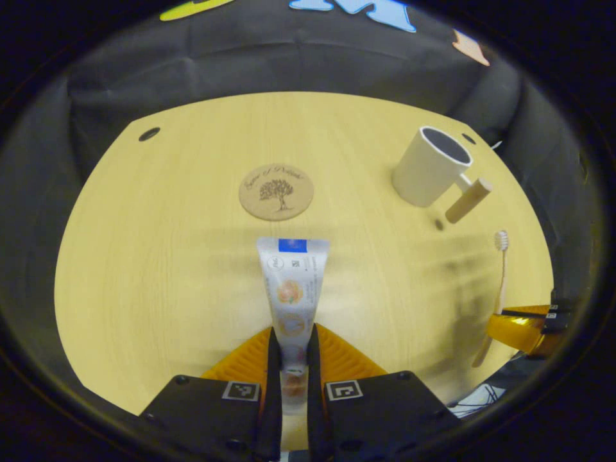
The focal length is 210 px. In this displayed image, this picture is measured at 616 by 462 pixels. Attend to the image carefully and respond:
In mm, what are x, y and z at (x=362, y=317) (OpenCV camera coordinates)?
(57, 99, 187)

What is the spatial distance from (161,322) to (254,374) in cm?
15.4

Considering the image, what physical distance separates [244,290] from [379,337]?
0.151 m

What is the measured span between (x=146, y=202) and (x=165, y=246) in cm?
9.5

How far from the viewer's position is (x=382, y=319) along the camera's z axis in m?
0.188

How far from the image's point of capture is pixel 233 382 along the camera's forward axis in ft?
0.201

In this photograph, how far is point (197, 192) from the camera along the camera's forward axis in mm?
238

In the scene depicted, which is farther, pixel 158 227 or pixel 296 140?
pixel 296 140

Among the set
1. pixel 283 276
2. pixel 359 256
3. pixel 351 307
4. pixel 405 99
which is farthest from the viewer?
pixel 405 99

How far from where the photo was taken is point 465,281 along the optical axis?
216 mm

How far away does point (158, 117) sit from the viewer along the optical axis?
0.364 m

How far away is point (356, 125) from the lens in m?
0.361

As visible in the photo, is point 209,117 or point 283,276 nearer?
point 283,276

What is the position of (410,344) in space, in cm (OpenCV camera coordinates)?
(11.7, 14.0, 17.5)

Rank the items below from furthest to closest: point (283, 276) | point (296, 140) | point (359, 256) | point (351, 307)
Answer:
point (296, 140)
point (359, 256)
point (351, 307)
point (283, 276)

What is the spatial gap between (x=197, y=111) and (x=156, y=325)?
0.505 metres

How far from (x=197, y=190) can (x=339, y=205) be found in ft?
0.613

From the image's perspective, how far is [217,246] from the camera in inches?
8.11

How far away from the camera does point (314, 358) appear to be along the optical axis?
0.306ft

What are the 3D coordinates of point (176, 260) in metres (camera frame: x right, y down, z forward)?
(-0.144, 0.036, 0.191)

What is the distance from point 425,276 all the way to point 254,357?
214 millimetres

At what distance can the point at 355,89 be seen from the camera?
0.532m

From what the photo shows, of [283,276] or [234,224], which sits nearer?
[283,276]
